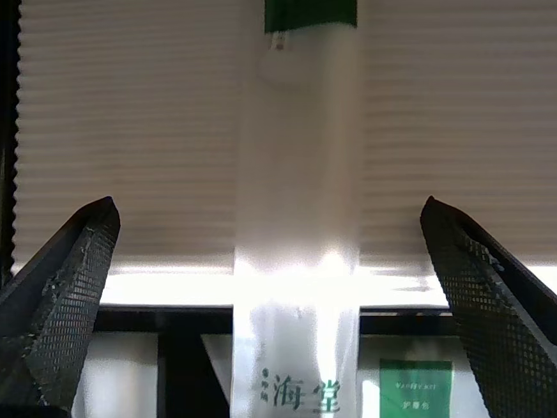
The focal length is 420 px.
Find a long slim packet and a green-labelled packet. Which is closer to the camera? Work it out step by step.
Long slim packet: at (296, 255), depth ≈ 12.0 cm
Green-labelled packet: at (414, 394), depth ≈ 16.9 cm
Depths: 12.0 < 16.9
Closer: long slim packet
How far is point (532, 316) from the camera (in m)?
0.082
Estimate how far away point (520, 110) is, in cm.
13.0
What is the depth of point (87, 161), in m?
0.136
